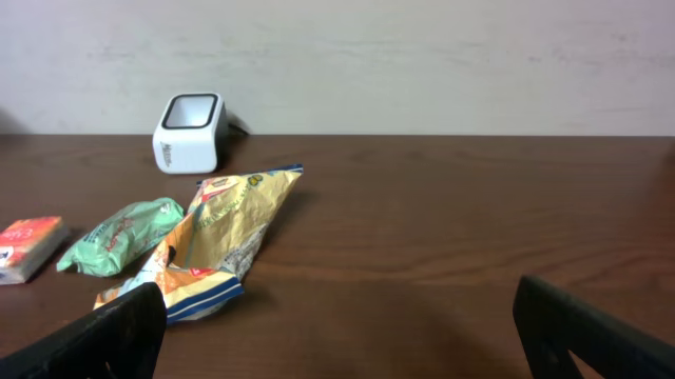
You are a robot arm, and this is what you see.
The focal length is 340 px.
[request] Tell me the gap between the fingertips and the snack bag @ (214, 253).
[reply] 26cm
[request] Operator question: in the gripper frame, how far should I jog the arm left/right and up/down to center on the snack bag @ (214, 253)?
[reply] left 12cm; down 12cm
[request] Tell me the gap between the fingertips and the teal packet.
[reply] 31cm
